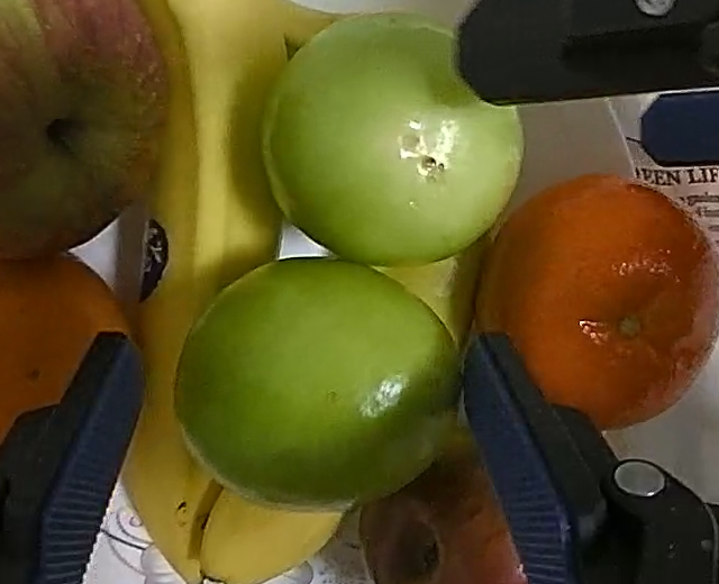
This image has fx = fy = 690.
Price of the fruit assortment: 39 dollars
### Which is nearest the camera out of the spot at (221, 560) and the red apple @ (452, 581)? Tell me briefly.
It looks like the red apple @ (452, 581) is nearer.

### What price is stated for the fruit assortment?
The stated price is 39 dollars.

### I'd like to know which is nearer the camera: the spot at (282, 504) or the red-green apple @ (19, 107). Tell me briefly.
The red-green apple @ (19, 107) is the nearer one.

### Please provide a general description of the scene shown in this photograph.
The photograph is a close view of assorted fruit, including green, orange, yellow and reddish pieces, grouped together over a pale surface. Dark gripper jaws with blue ridged parts extend into the view from the edges. A portion of printed text is visible at the right.

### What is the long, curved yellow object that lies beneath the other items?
It is a banana.

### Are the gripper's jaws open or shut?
The gripper's jaws are open.

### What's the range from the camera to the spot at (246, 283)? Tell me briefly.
Depth: 0.130 m.

